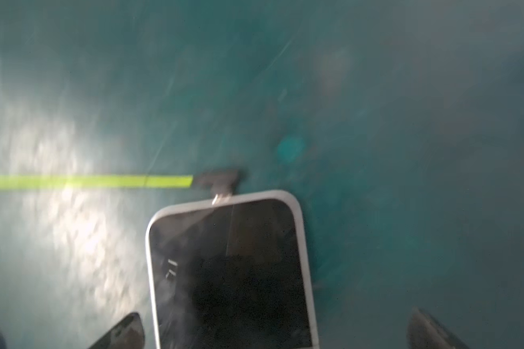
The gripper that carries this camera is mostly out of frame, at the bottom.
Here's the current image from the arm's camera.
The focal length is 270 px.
Lining the jaws up with the angled dark plug at pixel [217, 180] requires a translation of 1.1 in left and 0.9 in up.
The z-distance from the camera to the angled dark plug at pixel [217, 180] is 5.5 in.
